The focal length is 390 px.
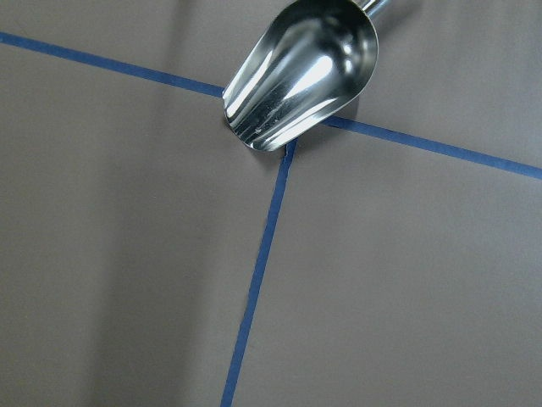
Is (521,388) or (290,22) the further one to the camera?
(521,388)

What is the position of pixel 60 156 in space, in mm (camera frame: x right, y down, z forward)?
(-198, -43, 366)

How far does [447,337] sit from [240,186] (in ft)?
0.810

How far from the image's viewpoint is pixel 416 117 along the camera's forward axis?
37.6cm

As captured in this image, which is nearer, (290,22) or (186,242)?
(290,22)

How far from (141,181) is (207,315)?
0.465 feet

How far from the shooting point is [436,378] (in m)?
0.376

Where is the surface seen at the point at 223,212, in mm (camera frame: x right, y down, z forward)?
(-46, 10, 371)

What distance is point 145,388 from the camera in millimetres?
368

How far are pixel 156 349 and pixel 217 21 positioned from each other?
315mm

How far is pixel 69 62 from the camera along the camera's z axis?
0.367 m

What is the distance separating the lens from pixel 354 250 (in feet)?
1.228

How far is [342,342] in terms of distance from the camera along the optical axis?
37.4 cm

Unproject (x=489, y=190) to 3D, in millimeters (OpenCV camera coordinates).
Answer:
(210, -11, 378)

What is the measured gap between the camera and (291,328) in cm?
37.2

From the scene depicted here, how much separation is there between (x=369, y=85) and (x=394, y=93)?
25 millimetres

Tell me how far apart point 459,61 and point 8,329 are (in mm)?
498

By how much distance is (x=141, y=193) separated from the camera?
0.369 m

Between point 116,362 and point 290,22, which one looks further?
point 116,362

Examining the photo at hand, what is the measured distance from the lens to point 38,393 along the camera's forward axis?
0.365m

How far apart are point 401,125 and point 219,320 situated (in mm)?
254
